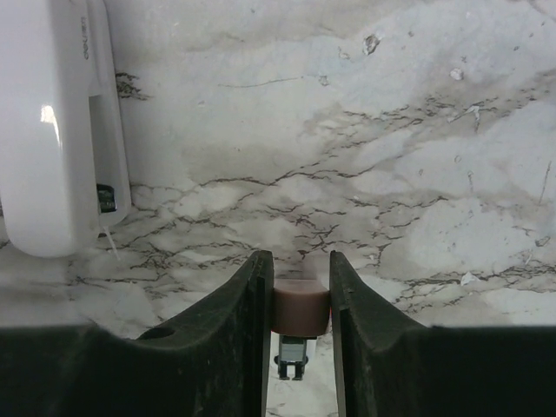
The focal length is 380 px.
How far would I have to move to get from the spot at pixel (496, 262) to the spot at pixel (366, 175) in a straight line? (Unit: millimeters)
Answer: 89 millimeters
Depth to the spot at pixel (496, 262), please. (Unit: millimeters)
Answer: 195 millimeters
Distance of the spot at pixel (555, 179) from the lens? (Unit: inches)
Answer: 7 inches
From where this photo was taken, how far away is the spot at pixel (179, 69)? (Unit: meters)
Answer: 0.17 meters
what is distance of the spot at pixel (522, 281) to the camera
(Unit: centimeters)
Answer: 20 centimeters
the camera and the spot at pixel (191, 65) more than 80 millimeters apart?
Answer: Yes
